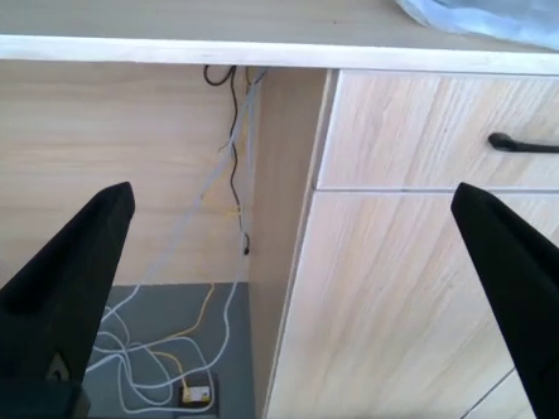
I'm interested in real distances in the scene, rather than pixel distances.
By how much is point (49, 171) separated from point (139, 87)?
0.31 meters

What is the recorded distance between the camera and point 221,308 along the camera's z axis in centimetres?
119.3

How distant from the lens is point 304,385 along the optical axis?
72.2 centimetres

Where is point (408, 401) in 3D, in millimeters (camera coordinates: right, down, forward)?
(255, 383, 830)

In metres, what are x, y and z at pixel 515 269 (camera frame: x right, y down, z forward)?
(0.056, 0.014, 0.101)

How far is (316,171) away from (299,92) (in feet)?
0.35

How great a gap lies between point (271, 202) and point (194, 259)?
1.892ft

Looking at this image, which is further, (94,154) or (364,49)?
(94,154)

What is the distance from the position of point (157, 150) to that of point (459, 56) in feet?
2.37

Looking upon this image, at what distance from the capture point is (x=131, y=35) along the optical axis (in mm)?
305

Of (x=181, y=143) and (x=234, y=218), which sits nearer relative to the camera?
(x=181, y=143)

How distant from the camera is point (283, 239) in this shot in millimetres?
564

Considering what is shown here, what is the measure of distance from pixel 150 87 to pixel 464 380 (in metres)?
0.83

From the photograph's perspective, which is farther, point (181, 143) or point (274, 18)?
point (181, 143)

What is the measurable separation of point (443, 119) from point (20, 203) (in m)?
0.98

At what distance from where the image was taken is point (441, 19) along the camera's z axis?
350mm

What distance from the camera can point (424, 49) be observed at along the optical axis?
33.1 centimetres

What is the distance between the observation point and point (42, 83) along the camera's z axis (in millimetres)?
786

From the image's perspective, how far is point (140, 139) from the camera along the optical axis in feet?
2.94

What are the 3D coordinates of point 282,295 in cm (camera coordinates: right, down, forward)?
(0.3, 11.9, 57.3)

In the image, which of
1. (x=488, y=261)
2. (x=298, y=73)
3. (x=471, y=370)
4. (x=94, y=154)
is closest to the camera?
(x=488, y=261)

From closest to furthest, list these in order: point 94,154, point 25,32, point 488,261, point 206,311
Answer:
point 488,261 → point 25,32 → point 94,154 → point 206,311

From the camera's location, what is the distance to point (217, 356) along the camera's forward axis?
3.620 feet
